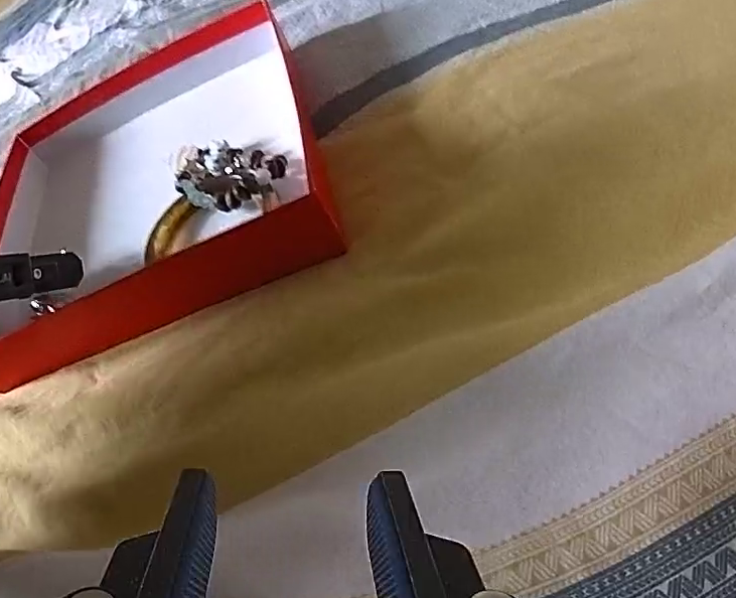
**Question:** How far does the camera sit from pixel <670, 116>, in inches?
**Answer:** Depth: 9.5 inches.

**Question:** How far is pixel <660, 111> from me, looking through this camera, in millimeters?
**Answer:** 243 millimeters from the camera.

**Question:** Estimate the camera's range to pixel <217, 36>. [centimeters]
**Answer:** The depth is 37.3 centimeters.

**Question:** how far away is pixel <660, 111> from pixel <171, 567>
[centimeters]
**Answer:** roughly 25.7 centimeters

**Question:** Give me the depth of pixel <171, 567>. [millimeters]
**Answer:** Depth: 80 millimeters.

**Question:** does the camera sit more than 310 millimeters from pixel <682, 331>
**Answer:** Nope

